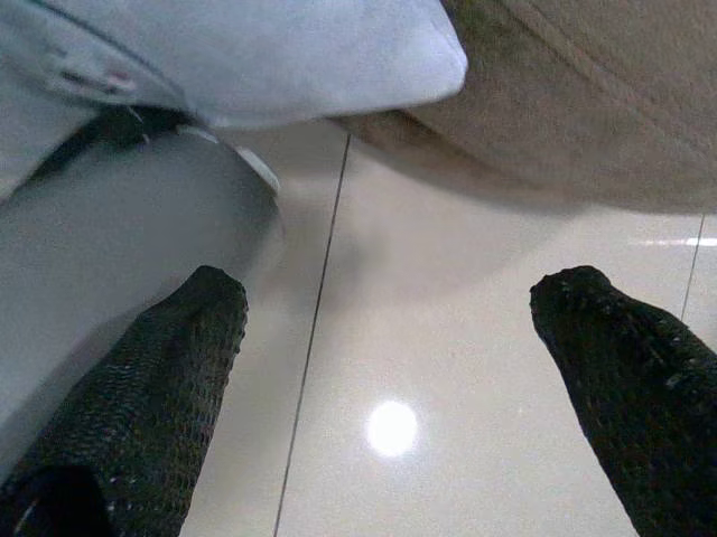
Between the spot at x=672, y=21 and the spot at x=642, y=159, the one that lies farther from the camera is the spot at x=642, y=159.
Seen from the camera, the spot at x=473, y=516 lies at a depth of 57 cm.
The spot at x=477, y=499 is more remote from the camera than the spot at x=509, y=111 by 34 cm.
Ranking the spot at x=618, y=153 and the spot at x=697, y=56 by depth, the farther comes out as the spot at x=618, y=153.
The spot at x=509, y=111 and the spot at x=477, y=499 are 52 cm apart.
